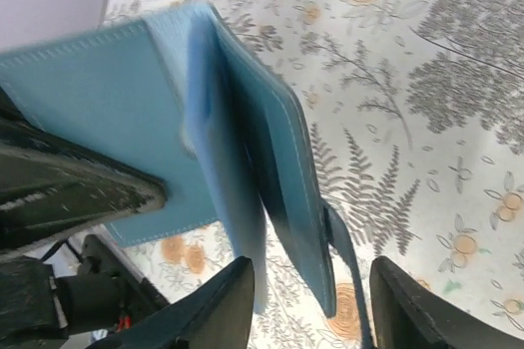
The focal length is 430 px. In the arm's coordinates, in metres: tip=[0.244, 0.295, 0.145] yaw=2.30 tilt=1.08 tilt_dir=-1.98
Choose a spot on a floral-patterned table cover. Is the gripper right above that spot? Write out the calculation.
Floral-patterned table cover: pixel (516, 93)
Where the gripper would land: (459, 251)
Gap right in the image: about 0.035 m
Gap up in the image: about 0.089 m
Image right, in the arm's axes = (cos(yaw), sin(yaw)) = (cos(2.30), sin(2.30)) = (-0.666, 0.746)
Image up, in the arm's axes = (-sin(yaw), cos(yaw)) = (-0.746, -0.666)
Move = gap right * image right + gap up * image up = 0.035 * (-0.666, 0.746) + 0.089 * (-0.746, -0.666) = (-0.090, -0.033) m
Goal = tip + move = (0.244, 0.295) + (-0.090, -0.033) = (0.154, 0.262) m
Length of the move = sqrt((-0.090)^2 + (-0.033)^2) = 0.096 m
Lined up (within 0.02 m)? 0.096 >= 0.02, so no
